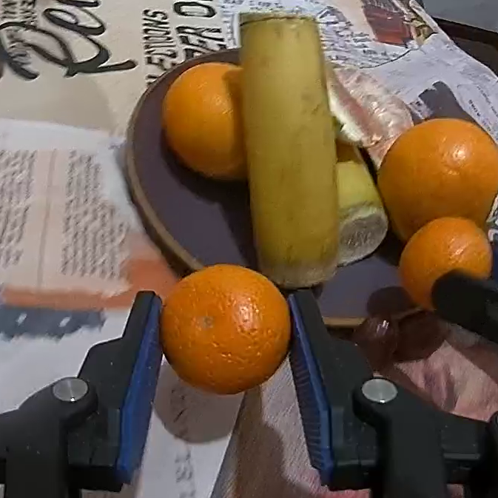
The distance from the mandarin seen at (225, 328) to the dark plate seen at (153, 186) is 0.114 m.
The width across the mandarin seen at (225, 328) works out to 0.031 m.
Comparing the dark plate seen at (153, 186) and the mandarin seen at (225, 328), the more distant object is the dark plate.
